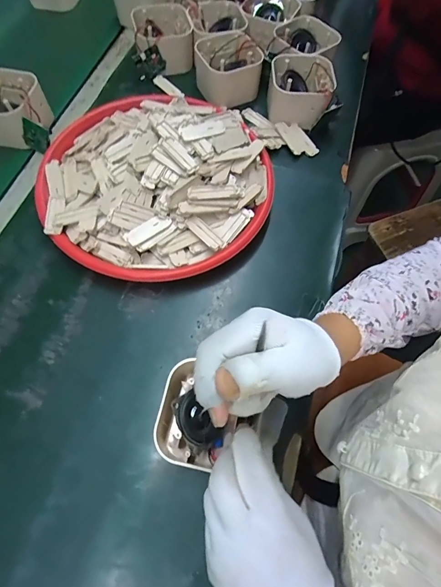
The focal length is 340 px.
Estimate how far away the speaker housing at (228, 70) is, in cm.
53.0
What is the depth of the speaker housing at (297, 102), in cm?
50.0
